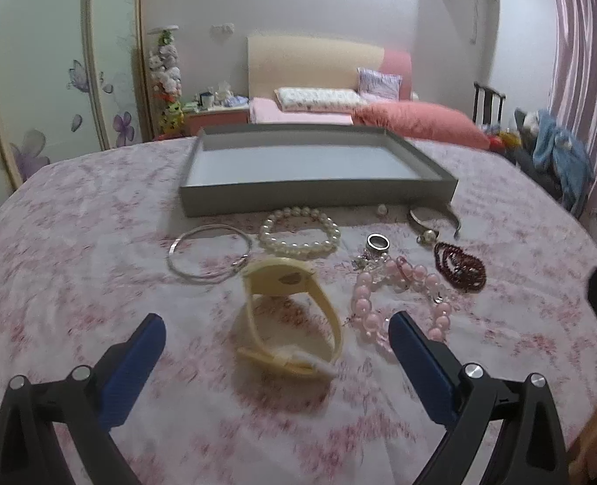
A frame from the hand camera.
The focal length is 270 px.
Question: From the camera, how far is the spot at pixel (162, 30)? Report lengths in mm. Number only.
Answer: 1367

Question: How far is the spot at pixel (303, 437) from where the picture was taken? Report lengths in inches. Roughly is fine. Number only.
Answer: 5

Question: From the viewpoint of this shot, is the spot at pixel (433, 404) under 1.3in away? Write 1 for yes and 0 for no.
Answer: 0

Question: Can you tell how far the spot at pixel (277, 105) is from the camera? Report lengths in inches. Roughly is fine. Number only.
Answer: 72

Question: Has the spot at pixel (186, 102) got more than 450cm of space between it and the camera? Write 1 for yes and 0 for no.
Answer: 0

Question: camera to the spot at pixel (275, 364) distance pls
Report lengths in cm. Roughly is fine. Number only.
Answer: 13

